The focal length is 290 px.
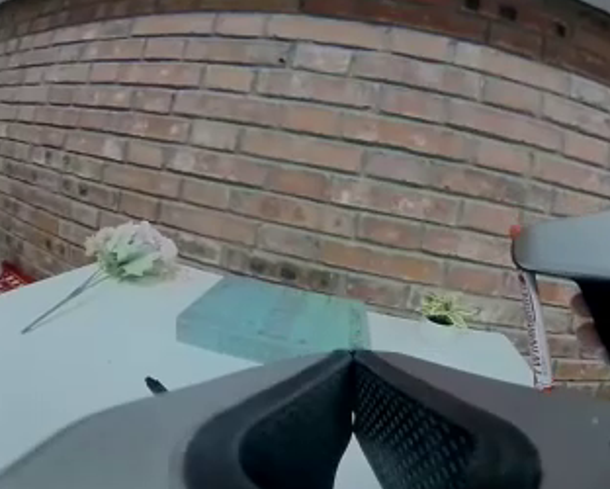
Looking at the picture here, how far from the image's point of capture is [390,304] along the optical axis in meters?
0.548

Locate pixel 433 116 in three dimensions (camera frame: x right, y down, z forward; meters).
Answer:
(0.226, -0.227, 0.460)

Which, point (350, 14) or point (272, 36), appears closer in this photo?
point (350, 14)

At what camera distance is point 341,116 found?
49.8 centimetres

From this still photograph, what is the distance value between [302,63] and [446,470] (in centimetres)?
59.0

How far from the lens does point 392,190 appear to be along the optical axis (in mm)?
504

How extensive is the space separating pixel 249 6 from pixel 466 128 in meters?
0.500

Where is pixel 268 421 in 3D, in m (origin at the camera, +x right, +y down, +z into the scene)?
(-0.010, 0.043, 0.068)

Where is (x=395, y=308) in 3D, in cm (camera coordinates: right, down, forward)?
(17.2, 12.5, 54.7)

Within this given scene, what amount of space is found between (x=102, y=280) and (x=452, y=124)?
26.72 inches

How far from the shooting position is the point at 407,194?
0.499 meters

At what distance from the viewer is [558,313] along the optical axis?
0.474 meters

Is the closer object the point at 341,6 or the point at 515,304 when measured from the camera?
the point at 341,6

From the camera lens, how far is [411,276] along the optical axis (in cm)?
52.8

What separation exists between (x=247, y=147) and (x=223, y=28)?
266 millimetres

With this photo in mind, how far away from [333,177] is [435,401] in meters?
0.482

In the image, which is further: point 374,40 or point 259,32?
point 259,32

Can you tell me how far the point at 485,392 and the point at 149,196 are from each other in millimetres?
698

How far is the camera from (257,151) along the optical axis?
0.547 m

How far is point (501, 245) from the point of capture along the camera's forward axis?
47.7 cm

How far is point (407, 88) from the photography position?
0.460 m
